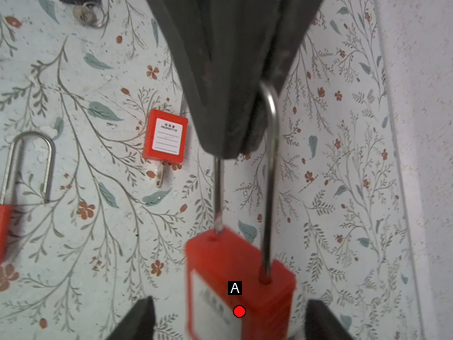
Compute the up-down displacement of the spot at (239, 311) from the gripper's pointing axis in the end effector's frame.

1.5 centimeters up.

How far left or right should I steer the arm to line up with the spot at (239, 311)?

0.4 centimeters to the right.

